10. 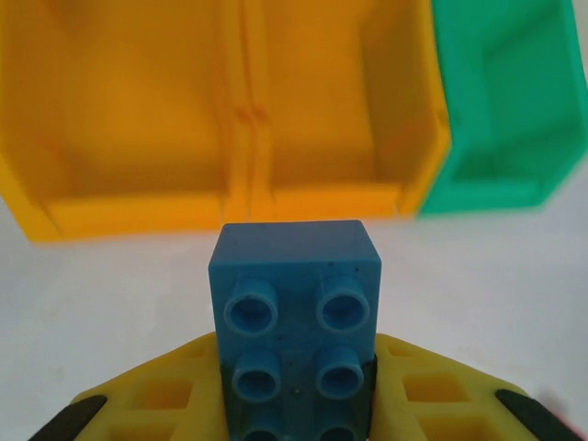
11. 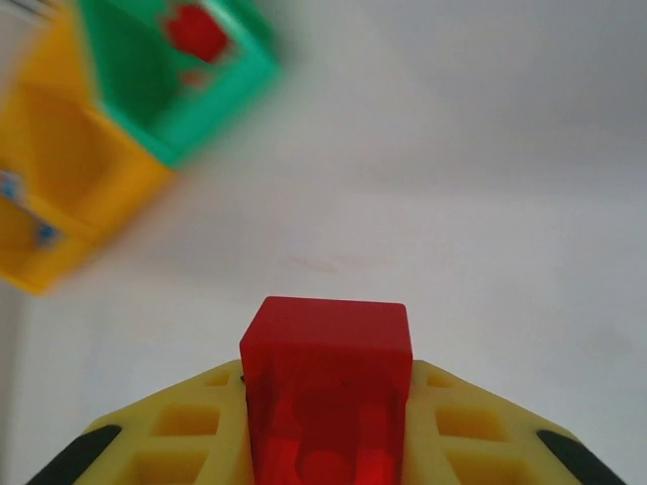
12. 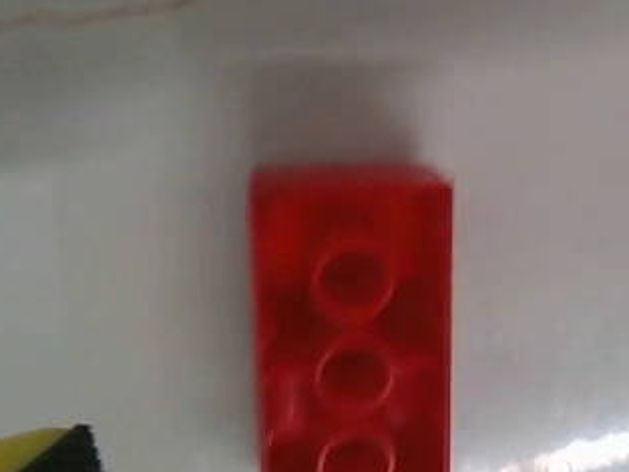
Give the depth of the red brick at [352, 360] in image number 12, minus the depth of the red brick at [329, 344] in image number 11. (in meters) 0.064 meters
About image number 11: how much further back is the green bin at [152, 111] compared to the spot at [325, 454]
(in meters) 0.242 meters
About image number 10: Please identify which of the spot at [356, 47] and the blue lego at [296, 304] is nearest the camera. the blue lego at [296, 304]
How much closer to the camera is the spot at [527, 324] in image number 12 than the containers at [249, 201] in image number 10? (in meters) 0.056 meters
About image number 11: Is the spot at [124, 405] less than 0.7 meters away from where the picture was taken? yes
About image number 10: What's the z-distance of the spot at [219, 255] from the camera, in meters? 0.068 meters
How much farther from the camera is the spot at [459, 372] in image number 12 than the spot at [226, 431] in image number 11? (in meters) 0.093 meters
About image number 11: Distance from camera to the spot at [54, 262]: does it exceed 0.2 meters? yes
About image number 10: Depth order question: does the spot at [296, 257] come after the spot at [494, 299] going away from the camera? no
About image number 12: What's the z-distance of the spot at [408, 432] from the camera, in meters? 0.136 meters
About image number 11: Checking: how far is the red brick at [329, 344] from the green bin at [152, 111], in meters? 0.307 meters
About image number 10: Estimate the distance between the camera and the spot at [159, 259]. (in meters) 0.240 meters
